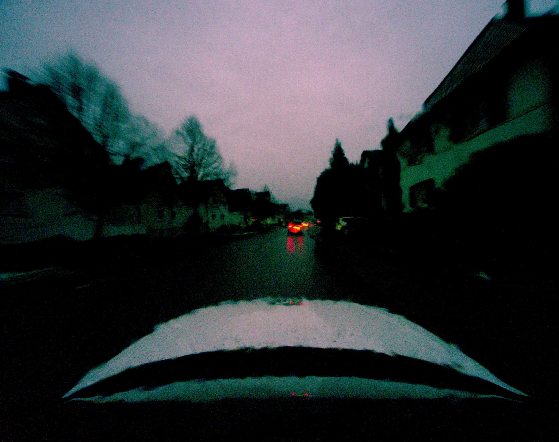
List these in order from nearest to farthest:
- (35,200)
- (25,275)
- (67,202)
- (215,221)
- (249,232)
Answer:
(25,275), (35,200), (67,202), (249,232), (215,221)

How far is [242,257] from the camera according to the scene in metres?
8.95

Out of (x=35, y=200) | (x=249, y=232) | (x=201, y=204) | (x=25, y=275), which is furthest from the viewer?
(x=201, y=204)

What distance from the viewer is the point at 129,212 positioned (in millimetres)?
22489

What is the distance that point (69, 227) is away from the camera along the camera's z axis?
1301 centimetres

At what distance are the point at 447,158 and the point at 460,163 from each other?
96 cm

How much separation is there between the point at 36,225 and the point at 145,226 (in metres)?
8.69

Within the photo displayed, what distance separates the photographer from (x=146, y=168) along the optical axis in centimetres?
959

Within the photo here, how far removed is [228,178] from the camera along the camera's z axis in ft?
68.8

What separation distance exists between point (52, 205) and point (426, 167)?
24252 millimetres

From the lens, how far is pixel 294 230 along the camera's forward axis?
25.3m

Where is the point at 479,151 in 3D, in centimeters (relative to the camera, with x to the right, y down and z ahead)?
(747, -256, 797)

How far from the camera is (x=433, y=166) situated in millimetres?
12067

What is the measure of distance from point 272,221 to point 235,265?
70.9 m

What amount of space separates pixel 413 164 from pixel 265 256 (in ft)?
39.1

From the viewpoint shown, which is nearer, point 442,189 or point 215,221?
point 442,189

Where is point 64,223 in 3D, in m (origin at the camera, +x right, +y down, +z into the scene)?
(-15.29, 0.22, 14.60)

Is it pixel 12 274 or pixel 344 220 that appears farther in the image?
pixel 344 220

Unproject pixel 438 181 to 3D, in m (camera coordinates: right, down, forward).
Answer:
(8.69, -2.12, 11.74)

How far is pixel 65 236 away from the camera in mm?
12768

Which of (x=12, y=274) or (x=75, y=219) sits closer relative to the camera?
(x=12, y=274)

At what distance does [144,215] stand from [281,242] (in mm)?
16613

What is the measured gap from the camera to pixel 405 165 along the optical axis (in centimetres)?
1499
